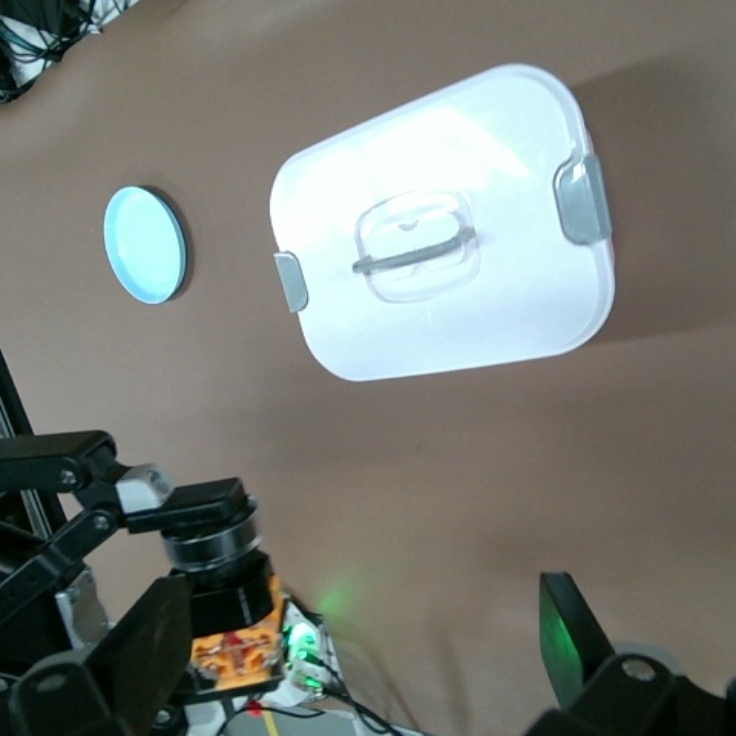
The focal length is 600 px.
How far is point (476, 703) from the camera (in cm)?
90.4
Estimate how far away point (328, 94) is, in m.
0.722
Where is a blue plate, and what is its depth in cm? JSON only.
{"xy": [143, 233], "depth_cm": 96.5}
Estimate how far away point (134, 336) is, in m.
1.073
